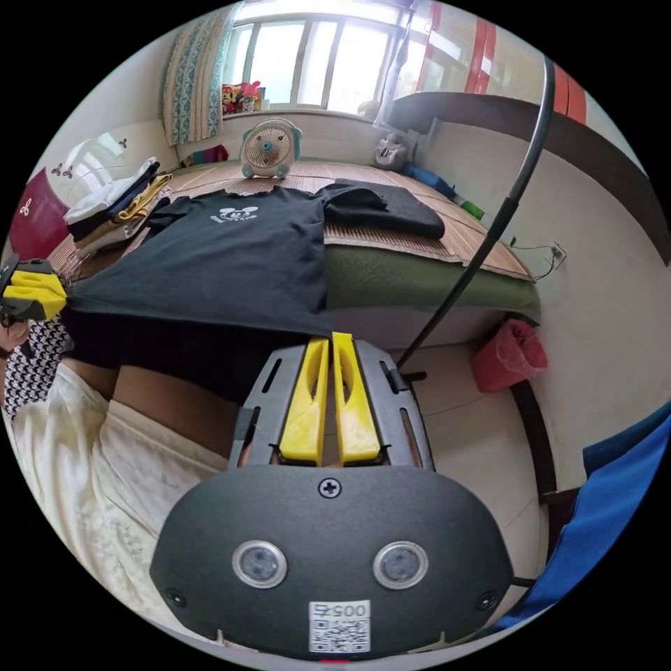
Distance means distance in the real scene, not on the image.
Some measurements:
1. What's the distance between pixel (x=458, y=402) and pixel (x=371, y=176)?
160.8 centimeters
2. What's the distance between pixel (x=472, y=435) and pixel (x=431, y=184)?
187.5 centimeters
3. What's the distance between pixel (x=337, y=314) and pixel (x=491, y=385)?
98.4 centimeters
4. Give me the range from the camera to pixel (x=337, y=314).
67.6 centimeters
5. What distance is pixel (x=491, y=385) from the camera at?
91.0 centimeters
